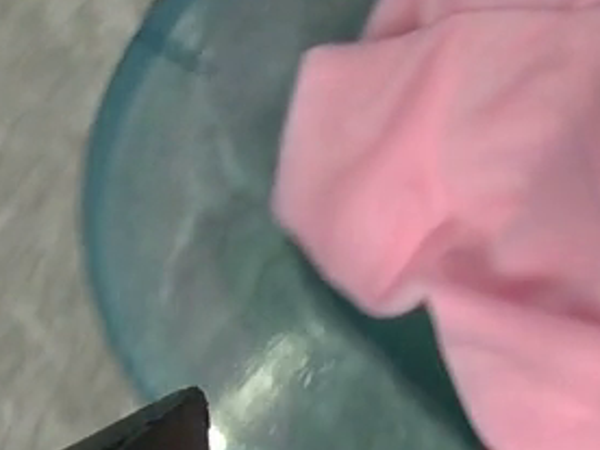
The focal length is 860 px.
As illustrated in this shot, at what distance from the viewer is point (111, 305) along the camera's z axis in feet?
0.749

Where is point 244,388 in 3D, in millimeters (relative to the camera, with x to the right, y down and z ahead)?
(-19, 58, 308)

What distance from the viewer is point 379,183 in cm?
26.0

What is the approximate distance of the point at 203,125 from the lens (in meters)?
0.312

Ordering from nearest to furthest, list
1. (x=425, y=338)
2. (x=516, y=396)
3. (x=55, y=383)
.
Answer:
(x=516, y=396)
(x=425, y=338)
(x=55, y=383)

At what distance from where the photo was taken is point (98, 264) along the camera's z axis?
0.229 m

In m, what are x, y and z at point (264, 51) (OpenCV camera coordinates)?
(-0.011, -0.059, 0.305)

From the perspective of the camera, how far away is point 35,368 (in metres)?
0.330

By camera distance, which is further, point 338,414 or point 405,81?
point 338,414

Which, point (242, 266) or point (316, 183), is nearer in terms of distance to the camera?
point (316, 183)

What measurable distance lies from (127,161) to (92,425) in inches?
5.31

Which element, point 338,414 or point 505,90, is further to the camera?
point 338,414

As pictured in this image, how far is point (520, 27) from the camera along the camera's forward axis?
222 millimetres

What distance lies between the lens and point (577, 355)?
0.215 m

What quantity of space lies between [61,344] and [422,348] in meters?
0.132

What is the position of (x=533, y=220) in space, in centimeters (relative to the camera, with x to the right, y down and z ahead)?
(6.3, -0.1, 22.5)

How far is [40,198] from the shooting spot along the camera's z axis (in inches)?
12.95

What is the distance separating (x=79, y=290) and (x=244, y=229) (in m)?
0.066

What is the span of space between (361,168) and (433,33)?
4.4cm

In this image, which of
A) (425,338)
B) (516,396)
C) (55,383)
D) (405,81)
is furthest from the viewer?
(55,383)

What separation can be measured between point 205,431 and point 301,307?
0.153 metres

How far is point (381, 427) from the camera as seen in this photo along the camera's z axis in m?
0.295

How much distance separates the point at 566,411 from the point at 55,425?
196 mm
